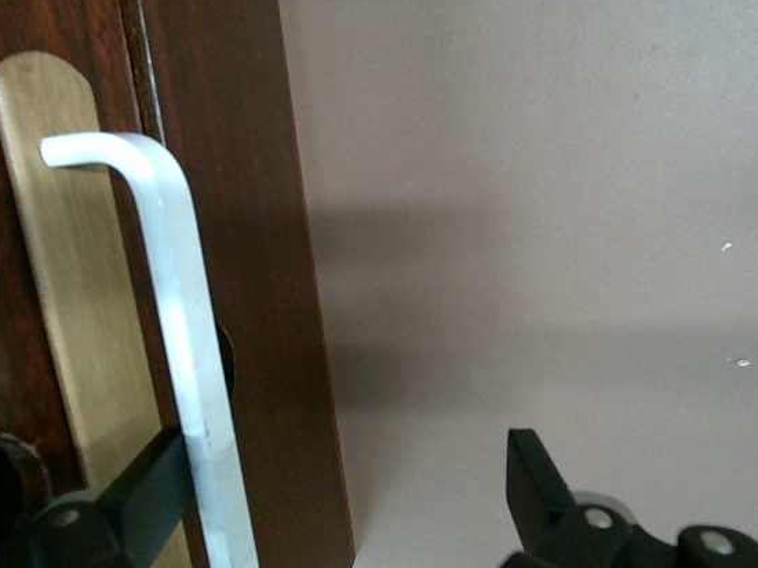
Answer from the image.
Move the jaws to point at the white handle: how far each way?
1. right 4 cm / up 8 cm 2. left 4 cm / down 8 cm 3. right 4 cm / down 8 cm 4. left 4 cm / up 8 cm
4

